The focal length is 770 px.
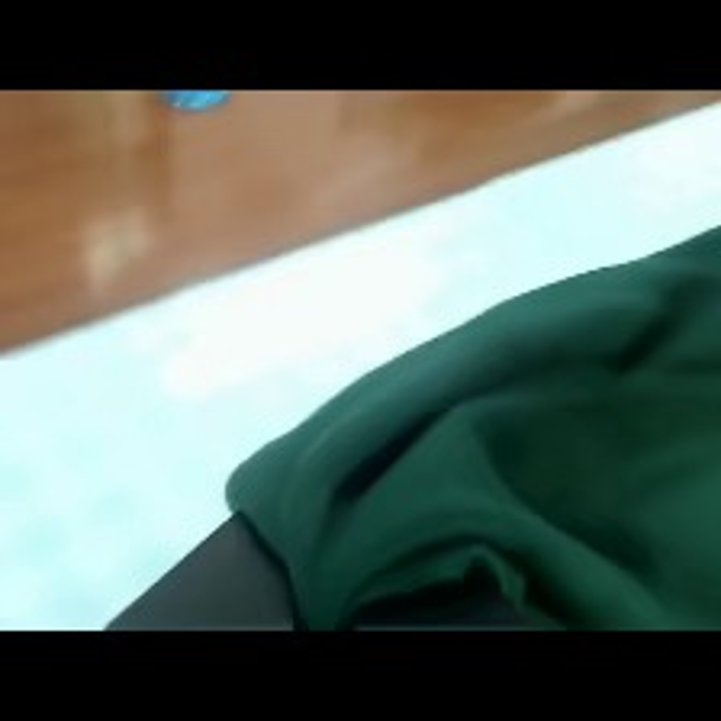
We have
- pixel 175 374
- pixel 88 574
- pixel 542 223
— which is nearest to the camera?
pixel 88 574

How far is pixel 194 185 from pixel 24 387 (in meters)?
0.353

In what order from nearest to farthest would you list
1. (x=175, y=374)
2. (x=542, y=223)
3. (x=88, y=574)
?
(x=88, y=574)
(x=175, y=374)
(x=542, y=223)

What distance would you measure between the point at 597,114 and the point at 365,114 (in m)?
0.441

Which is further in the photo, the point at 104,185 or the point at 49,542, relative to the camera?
the point at 104,185

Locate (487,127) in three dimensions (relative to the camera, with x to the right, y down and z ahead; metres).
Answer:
(0.236, -0.382, 1.200)

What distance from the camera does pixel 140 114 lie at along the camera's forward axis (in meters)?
1.016

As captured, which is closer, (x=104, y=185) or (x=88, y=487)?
(x=88, y=487)

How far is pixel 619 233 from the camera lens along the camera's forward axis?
3.759 feet

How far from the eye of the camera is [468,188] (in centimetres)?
116.6

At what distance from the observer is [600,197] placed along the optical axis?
1.201 metres

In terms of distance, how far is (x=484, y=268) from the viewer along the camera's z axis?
105.0 centimetres

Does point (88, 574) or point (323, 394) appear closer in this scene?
point (88, 574)

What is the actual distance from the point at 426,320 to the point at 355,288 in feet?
0.328

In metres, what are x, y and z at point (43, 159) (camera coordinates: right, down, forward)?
(-0.368, -0.269, 0.972)

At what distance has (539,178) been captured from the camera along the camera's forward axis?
3.979 ft

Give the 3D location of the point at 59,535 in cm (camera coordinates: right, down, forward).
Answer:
(-25.4, 15.0, 71.0)

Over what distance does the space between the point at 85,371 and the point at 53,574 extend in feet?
0.782

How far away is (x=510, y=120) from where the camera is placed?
4.005ft

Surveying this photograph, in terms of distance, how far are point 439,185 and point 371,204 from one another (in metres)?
0.126

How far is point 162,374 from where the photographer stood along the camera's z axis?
0.853m

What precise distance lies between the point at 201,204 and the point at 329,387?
12.30 inches

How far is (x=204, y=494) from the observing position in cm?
76.1
